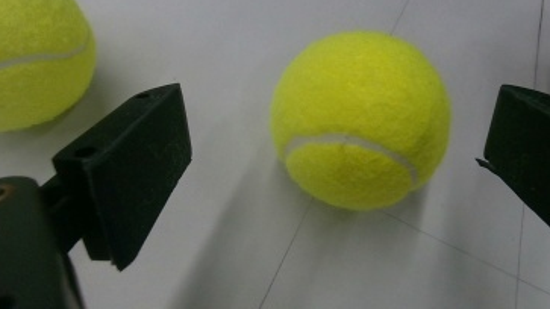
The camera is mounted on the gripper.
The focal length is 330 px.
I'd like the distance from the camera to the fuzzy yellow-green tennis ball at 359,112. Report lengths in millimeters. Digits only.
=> 96
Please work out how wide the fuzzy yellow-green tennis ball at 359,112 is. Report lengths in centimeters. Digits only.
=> 5.9
